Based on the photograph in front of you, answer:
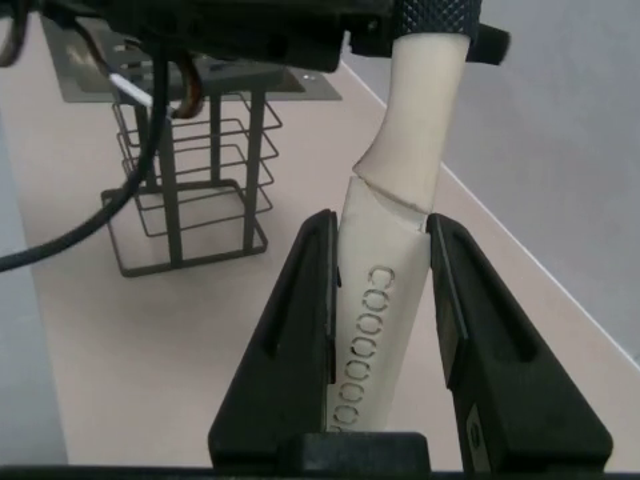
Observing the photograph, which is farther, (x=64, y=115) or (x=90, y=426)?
(x=64, y=115)

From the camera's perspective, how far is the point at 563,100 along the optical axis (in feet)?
1.83

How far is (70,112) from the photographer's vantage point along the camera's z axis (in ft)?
1.96

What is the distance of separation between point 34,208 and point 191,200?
158mm

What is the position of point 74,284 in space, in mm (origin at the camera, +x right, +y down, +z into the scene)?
(-232, 43, 432)

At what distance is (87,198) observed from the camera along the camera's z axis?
0.50 metres

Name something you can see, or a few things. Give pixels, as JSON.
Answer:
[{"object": "rack", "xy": [186, 174]}]

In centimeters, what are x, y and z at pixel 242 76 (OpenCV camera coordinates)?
(-6.3, -13.3, 36.2)

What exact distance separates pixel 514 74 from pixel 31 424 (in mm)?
1202

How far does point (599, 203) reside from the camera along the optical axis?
545 mm

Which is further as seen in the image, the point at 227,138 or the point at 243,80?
the point at 227,138

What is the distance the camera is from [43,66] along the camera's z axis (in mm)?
657

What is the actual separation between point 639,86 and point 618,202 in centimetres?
14.0

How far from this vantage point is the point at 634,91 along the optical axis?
49.2 cm

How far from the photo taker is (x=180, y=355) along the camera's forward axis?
414mm

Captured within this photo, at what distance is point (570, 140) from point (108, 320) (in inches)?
22.99

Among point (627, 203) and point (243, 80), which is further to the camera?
point (627, 203)

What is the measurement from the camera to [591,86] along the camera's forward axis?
1.730ft
